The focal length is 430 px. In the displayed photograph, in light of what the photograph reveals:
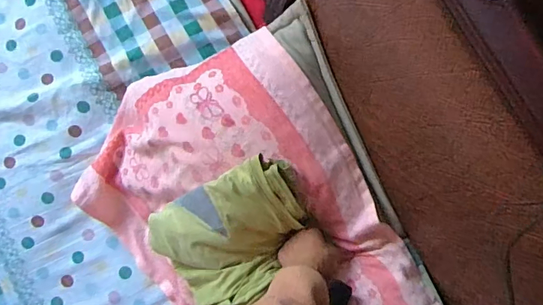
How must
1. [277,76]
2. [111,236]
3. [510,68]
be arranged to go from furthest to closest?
[111,236]
[277,76]
[510,68]

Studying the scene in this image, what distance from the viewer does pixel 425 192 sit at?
555 mm

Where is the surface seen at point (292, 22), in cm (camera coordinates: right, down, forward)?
(3.1, -18.9, 62.2)

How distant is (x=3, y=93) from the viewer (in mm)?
851

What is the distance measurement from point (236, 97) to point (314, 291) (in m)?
0.282

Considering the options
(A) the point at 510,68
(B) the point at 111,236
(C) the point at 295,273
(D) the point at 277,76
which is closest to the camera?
(A) the point at 510,68

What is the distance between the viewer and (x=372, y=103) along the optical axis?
56.6 centimetres

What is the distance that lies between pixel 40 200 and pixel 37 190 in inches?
0.74

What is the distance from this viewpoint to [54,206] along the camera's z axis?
2.686 feet

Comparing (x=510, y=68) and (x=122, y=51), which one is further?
(x=122, y=51)

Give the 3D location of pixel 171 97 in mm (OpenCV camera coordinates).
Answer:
(-151, -83, 661)

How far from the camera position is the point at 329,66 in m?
0.605

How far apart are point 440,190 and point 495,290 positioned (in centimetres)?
13.7

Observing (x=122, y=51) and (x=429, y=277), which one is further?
(x=122, y=51)

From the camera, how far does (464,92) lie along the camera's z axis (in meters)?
0.440

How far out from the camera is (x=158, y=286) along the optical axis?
0.763 m

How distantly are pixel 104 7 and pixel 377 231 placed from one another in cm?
63.9

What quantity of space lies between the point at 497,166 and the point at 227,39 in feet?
1.690

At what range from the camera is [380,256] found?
2.002ft

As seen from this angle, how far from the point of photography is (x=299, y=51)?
24.01 inches

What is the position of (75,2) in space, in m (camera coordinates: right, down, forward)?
(-0.362, -0.280, 0.823)

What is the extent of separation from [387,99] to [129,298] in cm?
56.9

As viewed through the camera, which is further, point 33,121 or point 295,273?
point 33,121
